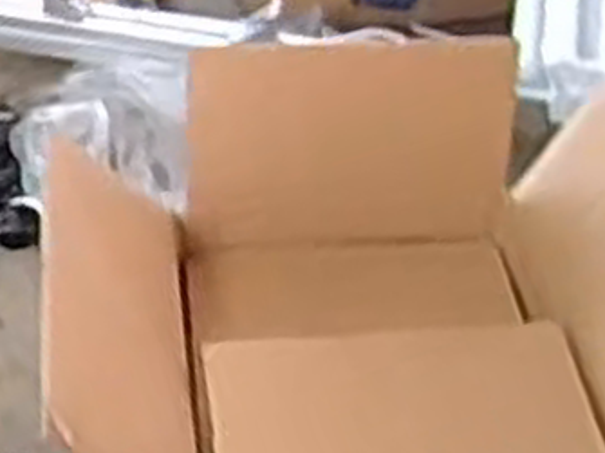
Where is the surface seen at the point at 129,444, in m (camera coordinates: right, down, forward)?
(-0.113, 0.142, 0.940)

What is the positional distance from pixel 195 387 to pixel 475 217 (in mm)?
310

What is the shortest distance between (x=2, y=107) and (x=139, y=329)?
1.610 feet

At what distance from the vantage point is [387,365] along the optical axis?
1.144 meters

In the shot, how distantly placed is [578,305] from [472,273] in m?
0.141

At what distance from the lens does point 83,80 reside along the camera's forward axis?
4.573ft

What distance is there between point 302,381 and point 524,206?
9.56 inches

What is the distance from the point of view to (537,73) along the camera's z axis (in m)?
1.322

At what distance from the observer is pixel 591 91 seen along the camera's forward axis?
1.242 meters

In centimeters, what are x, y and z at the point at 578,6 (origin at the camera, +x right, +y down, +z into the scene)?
(25.9, -20.8, 138.5)

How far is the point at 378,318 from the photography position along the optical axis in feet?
4.035

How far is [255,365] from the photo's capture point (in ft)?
3.865

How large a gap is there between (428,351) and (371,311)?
0.106m

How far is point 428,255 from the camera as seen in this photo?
1.221 metres

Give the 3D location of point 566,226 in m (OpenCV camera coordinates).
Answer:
(0.208, 0.000, 1.170)

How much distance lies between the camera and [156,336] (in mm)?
1056

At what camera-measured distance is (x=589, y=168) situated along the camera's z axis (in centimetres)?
116.8
